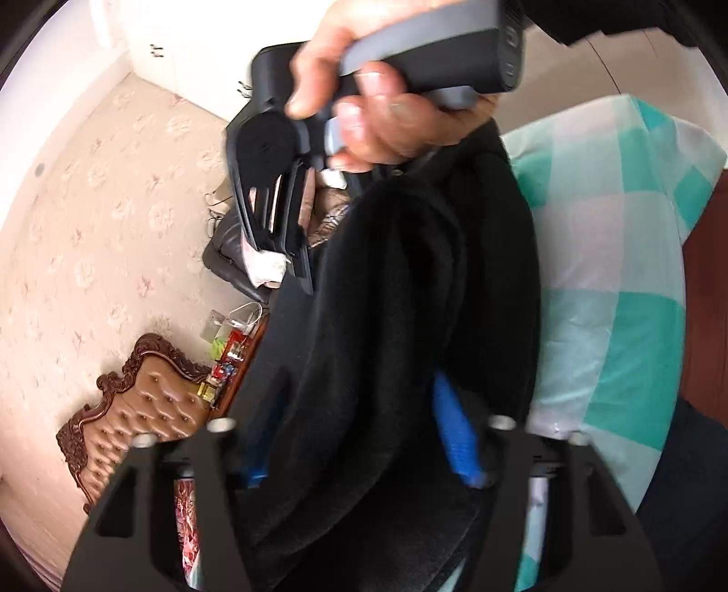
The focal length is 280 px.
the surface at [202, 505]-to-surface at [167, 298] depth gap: 1240 mm
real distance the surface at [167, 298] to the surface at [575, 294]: 1665 mm
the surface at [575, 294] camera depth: 85 mm
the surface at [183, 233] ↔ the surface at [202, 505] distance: 1646 mm
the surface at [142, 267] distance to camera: 1204 mm
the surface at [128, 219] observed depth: 1144 mm
